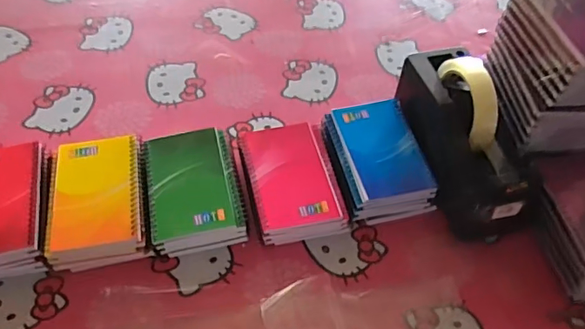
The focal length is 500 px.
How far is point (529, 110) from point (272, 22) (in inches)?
15.47

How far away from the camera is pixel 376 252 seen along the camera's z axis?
0.52 meters

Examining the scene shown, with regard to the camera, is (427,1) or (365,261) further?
(427,1)

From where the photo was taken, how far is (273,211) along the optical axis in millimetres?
508

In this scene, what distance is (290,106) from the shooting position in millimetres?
644

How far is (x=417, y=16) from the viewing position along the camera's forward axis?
2.538 feet

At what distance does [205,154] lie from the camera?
1.802 ft

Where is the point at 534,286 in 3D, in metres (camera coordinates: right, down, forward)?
(0.243, 0.123, 0.504)

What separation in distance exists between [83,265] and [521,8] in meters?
0.52

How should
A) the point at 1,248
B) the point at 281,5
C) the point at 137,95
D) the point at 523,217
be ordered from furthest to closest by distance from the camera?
1. the point at 281,5
2. the point at 137,95
3. the point at 523,217
4. the point at 1,248

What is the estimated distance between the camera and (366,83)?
2.211 ft

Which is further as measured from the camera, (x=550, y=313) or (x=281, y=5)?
(x=281, y=5)

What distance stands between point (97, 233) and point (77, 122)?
0.625 feet

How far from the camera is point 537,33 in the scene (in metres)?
0.50

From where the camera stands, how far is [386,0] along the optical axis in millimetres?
797

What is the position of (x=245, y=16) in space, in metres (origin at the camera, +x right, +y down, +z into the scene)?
(-0.070, -0.221, 0.752)

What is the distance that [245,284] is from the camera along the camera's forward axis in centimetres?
49.3

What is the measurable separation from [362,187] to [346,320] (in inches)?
5.37

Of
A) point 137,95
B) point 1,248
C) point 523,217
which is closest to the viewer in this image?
point 1,248

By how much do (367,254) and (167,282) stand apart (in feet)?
0.67

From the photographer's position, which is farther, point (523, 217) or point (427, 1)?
point (427, 1)

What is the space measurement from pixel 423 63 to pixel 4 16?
0.60 metres

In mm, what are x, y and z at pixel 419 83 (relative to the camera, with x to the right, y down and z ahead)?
(140, -89, 556)
